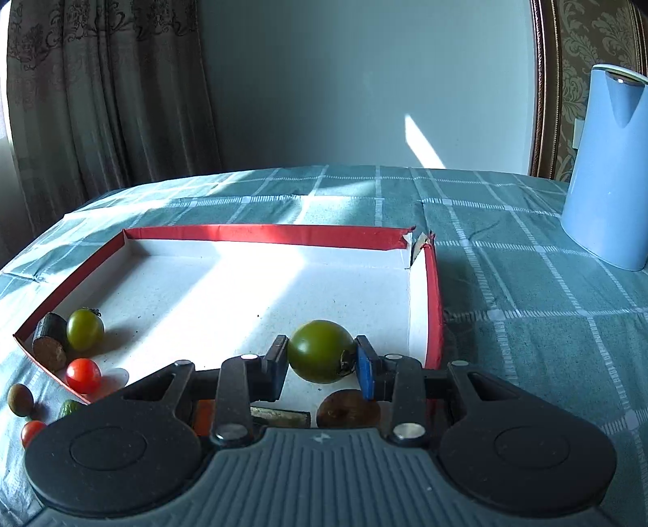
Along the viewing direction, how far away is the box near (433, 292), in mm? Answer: Roughly 174mm.
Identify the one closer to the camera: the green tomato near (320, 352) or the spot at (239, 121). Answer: Pretty sure it's the green tomato near (320, 352).
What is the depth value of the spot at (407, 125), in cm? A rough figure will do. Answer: 86cm or so.
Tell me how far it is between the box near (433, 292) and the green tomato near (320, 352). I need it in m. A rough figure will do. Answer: It's about 0.09m.
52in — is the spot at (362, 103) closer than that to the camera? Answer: yes
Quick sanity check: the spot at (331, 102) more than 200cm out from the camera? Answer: no
